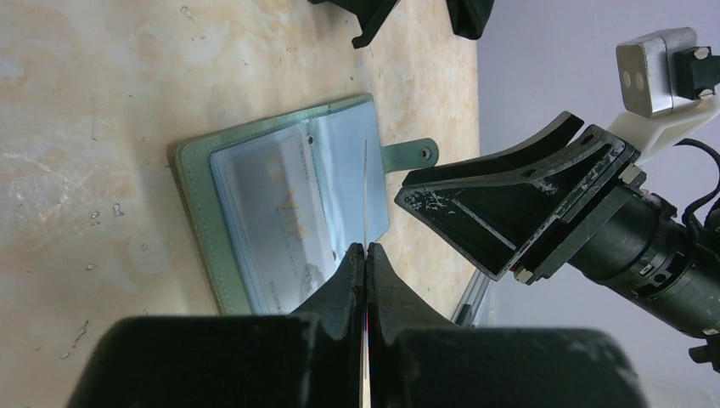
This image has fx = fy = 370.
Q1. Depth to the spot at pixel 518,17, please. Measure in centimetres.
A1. Roughly 58.0 cm

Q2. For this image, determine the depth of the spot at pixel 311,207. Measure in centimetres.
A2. Roughly 19.5 cm

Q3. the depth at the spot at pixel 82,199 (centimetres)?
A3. Roughly 11.0 cm

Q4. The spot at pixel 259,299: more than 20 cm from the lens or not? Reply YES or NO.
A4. NO

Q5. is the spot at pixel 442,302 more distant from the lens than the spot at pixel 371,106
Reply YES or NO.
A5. YES

